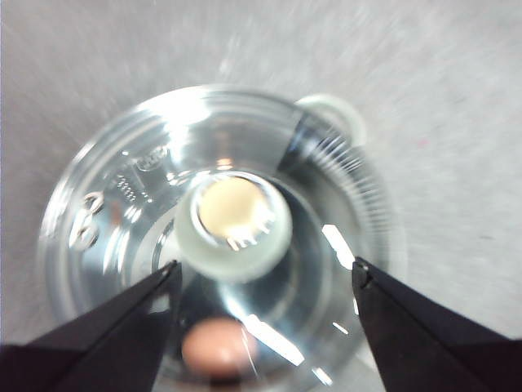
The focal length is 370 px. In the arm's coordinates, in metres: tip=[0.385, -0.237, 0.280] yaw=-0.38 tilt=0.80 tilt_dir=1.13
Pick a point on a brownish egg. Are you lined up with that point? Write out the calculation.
Brownish egg: pixel (218, 347)
Spot straight below the gripper: (252, 336)
Error right in the picture: about -0.027 m
Error up in the picture: about -0.015 m
Picture right, in the arm's axes = (cos(yaw), sin(yaw)) = (cos(-0.38), sin(-0.38)) = (0.929, -0.371)
Picture up, in the arm's axes = (-sin(yaw), cos(yaw)) = (0.371, 0.929)
Move = error right * picture right + error up * picture up = -0.027 * (0.929, -0.371) + (-0.015) * (0.371, 0.929) = (-0.031, -0.004) m
Target = tip + move = (0.385, -0.237) + (-0.031, -0.004) = (0.354, -0.241) m
Length of the move = sqrt((-0.031)^2 + (-0.004)^2) = 0.031 m
Lined up (within 0.02 m)? 0.031 >= 0.02, so no
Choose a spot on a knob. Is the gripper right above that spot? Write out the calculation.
Knob: pixel (234, 224)
Spot straight below the gripper: (252, 336)
Error right in the picture: about -0.014 m
Error up in the picture: about 0.043 m
Picture right, in the arm's axes = (cos(yaw), sin(yaw)) = (cos(-0.38), sin(-0.38)) = (0.929, -0.371)
Picture up, in the arm's axes = (-sin(yaw), cos(yaw)) = (0.371, 0.929)
Move = error right * picture right + error up * picture up = -0.014 * (0.929, -0.371) + 0.043 * (0.371, 0.929) = (0.003, 0.045) m
Target = tip + move = (0.385, -0.237) + (0.003, 0.045) = (0.388, -0.192) m
Length of the move = sqrt(0.003^2 + 0.045^2) = 0.045 m
Lined up (within 0.02 m)? 0.045 >= 0.02, so no
